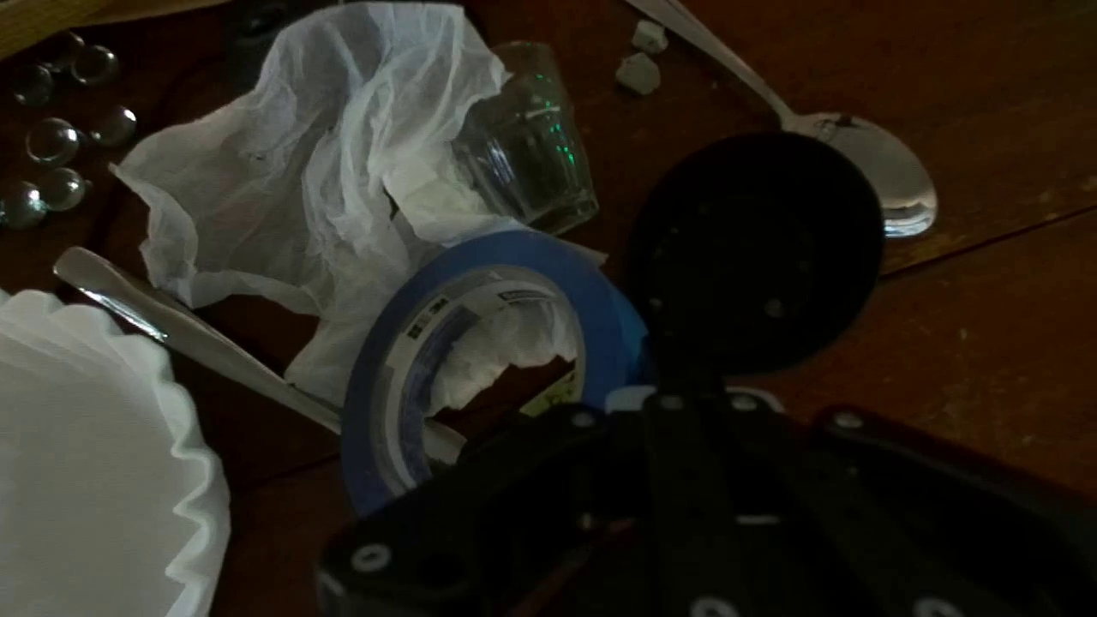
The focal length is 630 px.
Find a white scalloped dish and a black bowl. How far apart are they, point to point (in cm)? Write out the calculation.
White scalloped dish: at (78, 463), depth ≈ 23.9 cm
Black bowl: at (753, 257), depth ≈ 23.4 cm
Offset across the image ≈ 26.7 cm
Depth offset = 23.9 - 23.4 = 0.5 cm
Distance = √(offset across the image² + depth offset²) = √(26.7² + 0.5²) = 26.7 cm
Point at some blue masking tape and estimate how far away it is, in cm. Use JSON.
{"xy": [605, 322], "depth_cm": 16.7}
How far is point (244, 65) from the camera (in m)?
0.258
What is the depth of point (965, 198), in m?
0.254
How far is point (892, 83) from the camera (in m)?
0.264
